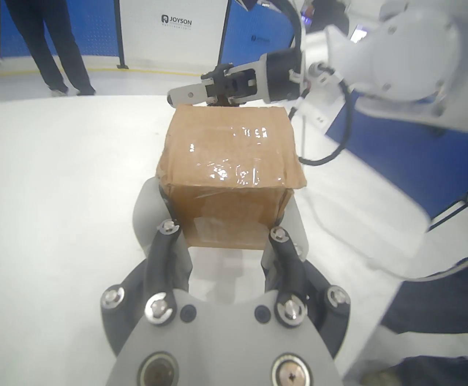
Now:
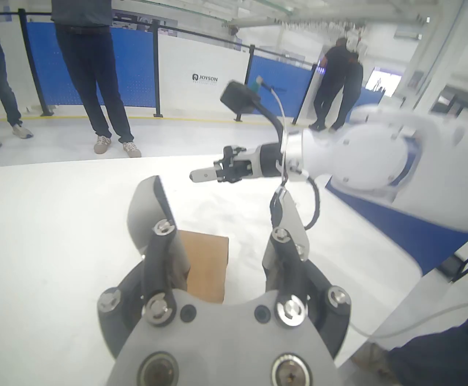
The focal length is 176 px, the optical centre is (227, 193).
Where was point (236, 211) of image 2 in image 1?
hidden
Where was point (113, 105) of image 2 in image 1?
[66, 50]
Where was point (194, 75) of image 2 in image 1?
[164, 16]
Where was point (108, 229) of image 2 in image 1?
[68, 183]
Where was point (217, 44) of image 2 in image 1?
out of view
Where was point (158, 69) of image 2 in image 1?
[119, 8]
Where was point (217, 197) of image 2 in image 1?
hidden
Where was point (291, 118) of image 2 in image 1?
hidden
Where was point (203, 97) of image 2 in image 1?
[176, 45]
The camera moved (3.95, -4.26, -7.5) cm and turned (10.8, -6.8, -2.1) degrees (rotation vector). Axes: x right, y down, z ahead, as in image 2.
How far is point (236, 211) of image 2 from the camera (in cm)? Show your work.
Same point in image 1: hidden, so can't triangulate
Depth by eye ≈ 42.2 cm
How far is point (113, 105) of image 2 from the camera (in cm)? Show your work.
Same point in image 1: (66, 50)
Lens distortion: too large to triangulate
Depth by eye ≈ 146.9 cm
